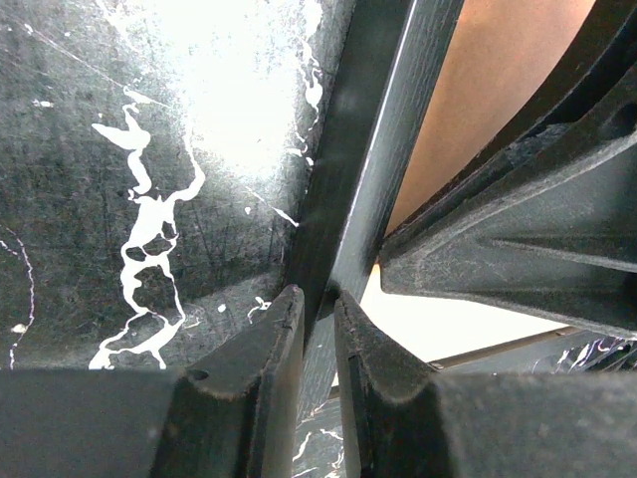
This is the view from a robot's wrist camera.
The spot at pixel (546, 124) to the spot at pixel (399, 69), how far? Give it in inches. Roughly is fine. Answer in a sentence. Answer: The spot at pixel (546, 124) and the spot at pixel (399, 69) sit about 2 in from each other.
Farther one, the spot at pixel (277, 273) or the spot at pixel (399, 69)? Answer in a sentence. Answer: Checking the spot at pixel (277, 273) against the spot at pixel (399, 69), the farther from the camera turns out to be the spot at pixel (277, 273).
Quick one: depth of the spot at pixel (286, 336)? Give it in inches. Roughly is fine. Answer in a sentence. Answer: In camera coordinates, the spot at pixel (286, 336) has a depth of 4 in.
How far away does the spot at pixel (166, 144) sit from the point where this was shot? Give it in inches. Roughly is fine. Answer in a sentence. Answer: The camera sees the spot at pixel (166, 144) at a depth of 5 in.
